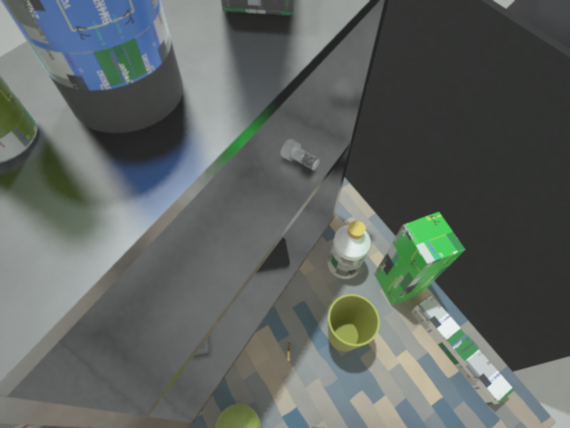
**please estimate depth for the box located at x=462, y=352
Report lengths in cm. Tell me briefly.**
Somewhere near 65.3 cm.

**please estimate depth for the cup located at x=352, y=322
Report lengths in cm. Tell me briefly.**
Somewhere near 71.1 cm.

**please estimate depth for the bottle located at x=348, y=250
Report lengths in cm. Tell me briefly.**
Somewhere near 66.7 cm.

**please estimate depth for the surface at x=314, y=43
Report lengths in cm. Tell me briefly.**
Somewhere near 33.4 cm.

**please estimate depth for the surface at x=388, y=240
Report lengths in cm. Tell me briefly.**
Somewhere near 81.3 cm.

